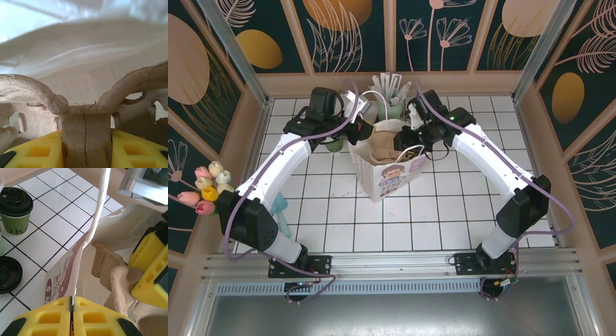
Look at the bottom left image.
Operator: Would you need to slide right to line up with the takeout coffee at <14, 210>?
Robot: Nope
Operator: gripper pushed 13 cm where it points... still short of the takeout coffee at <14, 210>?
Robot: Yep
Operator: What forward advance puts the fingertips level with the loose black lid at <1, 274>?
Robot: 8.0 in
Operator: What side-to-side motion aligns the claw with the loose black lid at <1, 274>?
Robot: 6.6 in left
